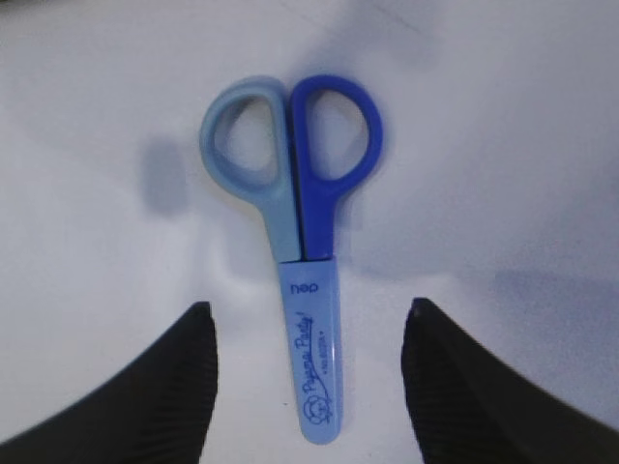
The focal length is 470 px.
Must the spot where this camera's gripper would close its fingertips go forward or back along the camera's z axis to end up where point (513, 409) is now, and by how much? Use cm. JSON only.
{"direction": "back", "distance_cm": 4.9}

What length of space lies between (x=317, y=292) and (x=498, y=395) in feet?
0.252

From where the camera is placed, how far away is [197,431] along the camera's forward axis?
10.2 cm

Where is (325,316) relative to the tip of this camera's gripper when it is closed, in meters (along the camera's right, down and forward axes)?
(0.006, 0.007, 0.029)

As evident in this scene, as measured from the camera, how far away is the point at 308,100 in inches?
5.44

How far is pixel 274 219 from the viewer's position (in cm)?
14.4

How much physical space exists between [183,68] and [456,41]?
0.256ft

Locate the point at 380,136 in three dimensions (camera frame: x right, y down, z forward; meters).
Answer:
(0.020, -0.022, 0.139)

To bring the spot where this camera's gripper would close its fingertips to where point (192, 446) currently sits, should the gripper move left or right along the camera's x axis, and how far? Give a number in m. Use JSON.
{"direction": "left", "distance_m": 0.023}

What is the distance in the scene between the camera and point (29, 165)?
0.150m

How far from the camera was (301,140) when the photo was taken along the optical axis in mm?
138

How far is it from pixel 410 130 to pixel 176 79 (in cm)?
7.1

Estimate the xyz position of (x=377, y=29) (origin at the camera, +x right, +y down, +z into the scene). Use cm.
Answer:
(1.8, -5.1, 13.4)

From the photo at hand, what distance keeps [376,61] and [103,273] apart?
11.1 cm

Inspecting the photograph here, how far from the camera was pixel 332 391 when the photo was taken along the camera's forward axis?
0.158 meters

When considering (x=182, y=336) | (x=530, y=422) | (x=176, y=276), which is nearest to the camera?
(x=530, y=422)

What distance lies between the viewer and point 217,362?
0.389ft

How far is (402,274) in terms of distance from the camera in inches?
6.01

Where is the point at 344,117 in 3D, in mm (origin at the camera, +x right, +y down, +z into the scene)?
(10, -28, 140)

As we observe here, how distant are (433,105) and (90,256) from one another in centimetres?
11.9

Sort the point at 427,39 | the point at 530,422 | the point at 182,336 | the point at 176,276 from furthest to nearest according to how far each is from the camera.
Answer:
the point at 176,276, the point at 427,39, the point at 182,336, the point at 530,422

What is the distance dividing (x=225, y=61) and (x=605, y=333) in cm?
14.6

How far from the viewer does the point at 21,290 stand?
6.38 inches

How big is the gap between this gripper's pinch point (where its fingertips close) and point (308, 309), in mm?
29

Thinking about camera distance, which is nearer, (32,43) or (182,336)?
(182,336)

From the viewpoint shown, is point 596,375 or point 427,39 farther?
point 596,375
